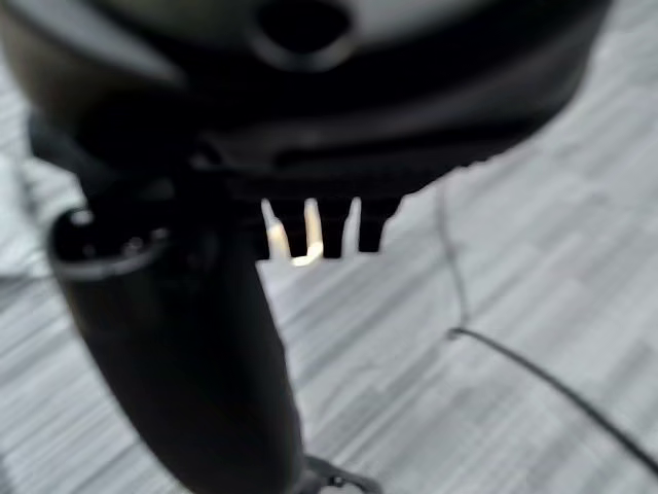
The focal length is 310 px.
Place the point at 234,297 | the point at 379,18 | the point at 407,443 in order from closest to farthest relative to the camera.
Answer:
the point at 379,18 < the point at 234,297 < the point at 407,443

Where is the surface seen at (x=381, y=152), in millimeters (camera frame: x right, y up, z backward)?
(10, 19, -56)

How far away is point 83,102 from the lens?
0.045m

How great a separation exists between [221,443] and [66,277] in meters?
0.049

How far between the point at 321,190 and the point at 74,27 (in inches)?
1.87

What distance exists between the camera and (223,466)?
3.01 inches

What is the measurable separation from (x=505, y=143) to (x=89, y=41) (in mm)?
70

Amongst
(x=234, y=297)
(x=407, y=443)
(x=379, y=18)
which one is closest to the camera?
(x=379, y=18)

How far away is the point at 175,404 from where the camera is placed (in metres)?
0.064

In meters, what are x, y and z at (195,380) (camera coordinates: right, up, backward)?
(-0.027, -0.025, -0.063)

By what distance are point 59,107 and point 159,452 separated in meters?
0.071

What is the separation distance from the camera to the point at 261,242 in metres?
0.148

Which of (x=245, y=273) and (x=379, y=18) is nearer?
(x=379, y=18)

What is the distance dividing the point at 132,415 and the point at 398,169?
2.98 inches

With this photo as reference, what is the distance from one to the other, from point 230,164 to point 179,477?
7.5 cm

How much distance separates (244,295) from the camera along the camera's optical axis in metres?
0.066

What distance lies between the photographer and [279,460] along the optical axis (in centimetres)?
8.7

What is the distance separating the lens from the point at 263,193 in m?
0.071

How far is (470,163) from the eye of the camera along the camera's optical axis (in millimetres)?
66

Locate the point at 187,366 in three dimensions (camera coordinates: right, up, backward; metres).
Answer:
(-0.028, -0.021, -0.061)

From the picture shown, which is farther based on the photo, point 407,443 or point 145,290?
point 407,443

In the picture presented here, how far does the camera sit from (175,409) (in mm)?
64
